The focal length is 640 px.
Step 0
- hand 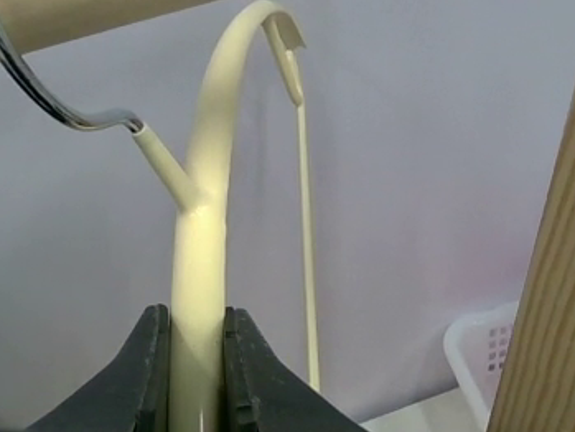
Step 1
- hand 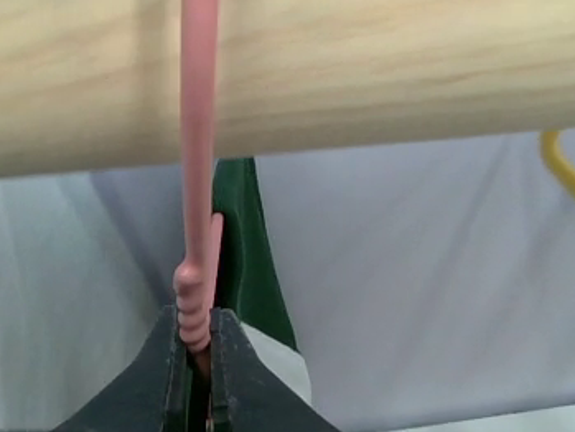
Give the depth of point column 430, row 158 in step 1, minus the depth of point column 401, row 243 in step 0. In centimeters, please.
-10.0 cm.
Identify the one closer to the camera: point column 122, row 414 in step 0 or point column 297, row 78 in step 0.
Point column 122, row 414 in step 0.
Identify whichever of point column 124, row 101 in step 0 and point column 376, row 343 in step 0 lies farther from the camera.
Point column 376, row 343 in step 0.
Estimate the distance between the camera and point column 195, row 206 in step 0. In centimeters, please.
14.5 cm.
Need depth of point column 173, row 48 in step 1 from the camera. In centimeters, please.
8.1 cm.
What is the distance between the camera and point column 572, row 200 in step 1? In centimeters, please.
47.2 cm.
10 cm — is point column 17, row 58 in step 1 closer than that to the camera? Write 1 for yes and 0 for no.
1
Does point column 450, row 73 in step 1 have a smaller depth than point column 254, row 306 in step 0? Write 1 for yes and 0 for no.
1
